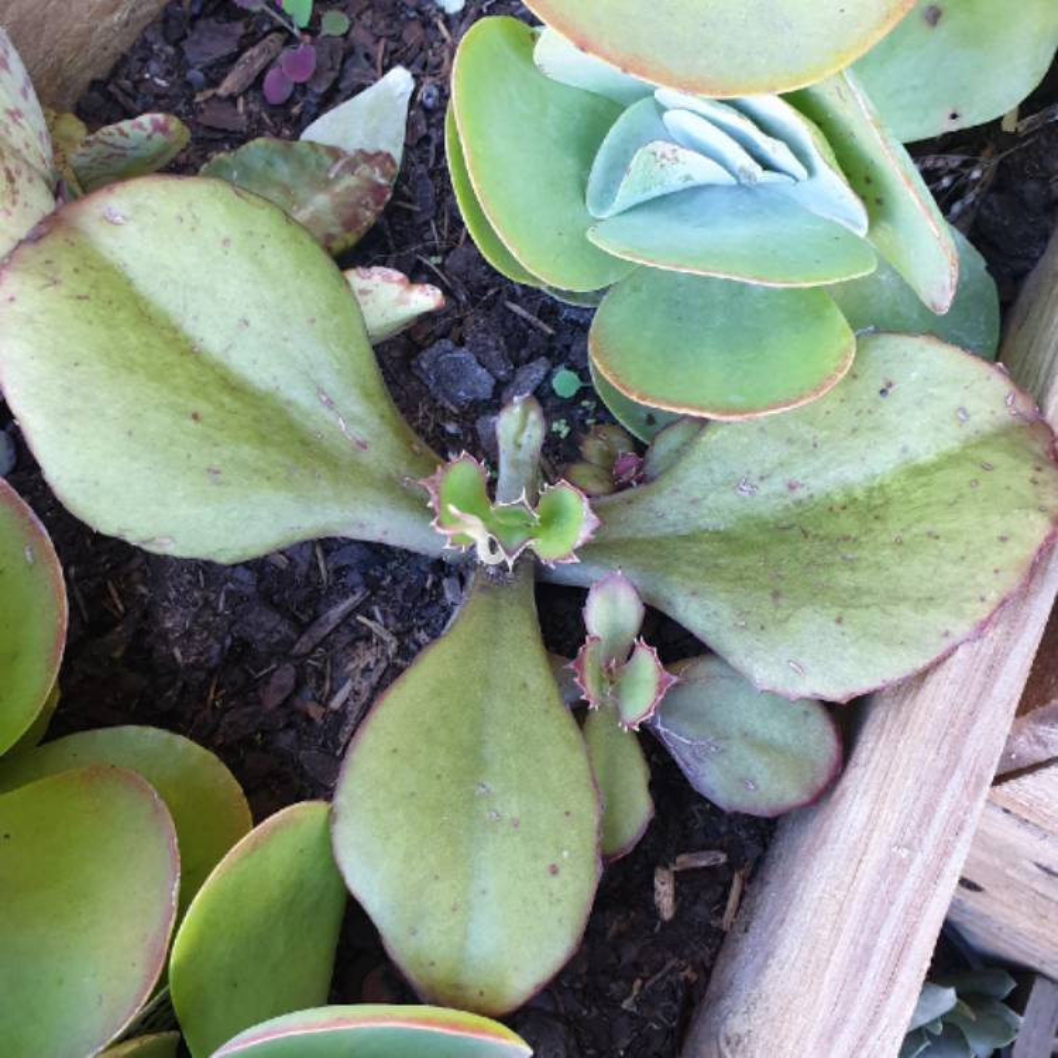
**Question:** Determine the length of the wood chip at pixel (x=251, y=65). I need it in cm.
**Answer:** About 2.7 centimeters

**Question:** Determine the length of the glaucous blue-green leaf at pixel (x=471, y=811). I need it in cm.
**Answer:** About 11.0 centimeters

**Question:** Looking at the kalanchoe plant at pixel (x=689, y=208), how wide is it, in cm?
**Answer:** About 13.8 centimeters

**Question:** Set the gripper width for the glaucous blue-green leaf at pixel (x=471, y=811): how wide is it, in cm?
**Answer:** About 6.7 centimeters

**Question:** Tell me which of the kalanchoe plant at pixel (x=689, y=208) and the leaf with dark spots at pixel (x=313, y=185) sits nearer to the lens.
**Answer:** The kalanchoe plant

**Question:** Work out whether the wood chip at pixel (x=251, y=65) or the glaucous blue-green leaf at pixel (x=471, y=811) is the more distant one.
**Answer:** The wood chip

